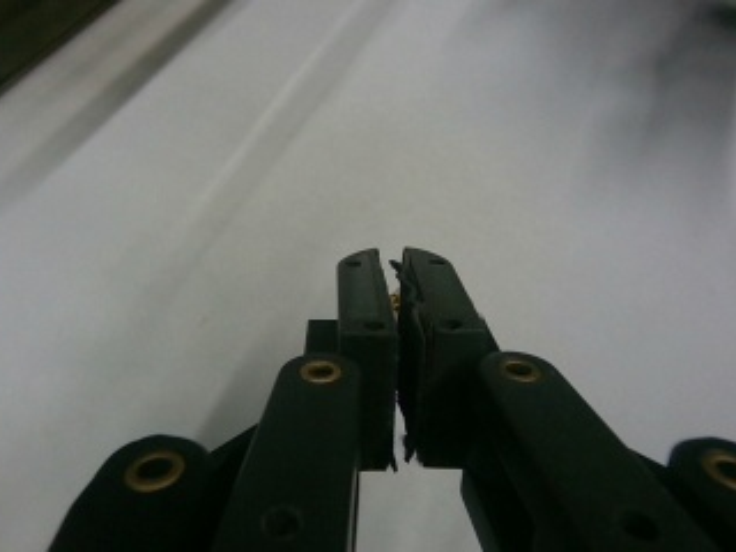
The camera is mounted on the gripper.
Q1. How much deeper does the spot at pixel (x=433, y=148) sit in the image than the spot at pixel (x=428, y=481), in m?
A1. 0.062 metres

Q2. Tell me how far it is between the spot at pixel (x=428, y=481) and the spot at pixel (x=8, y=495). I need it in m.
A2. 0.114 metres

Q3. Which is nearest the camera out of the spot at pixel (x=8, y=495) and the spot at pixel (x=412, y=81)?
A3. the spot at pixel (x=8, y=495)

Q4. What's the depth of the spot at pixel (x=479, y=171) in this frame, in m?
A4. 0.202 metres

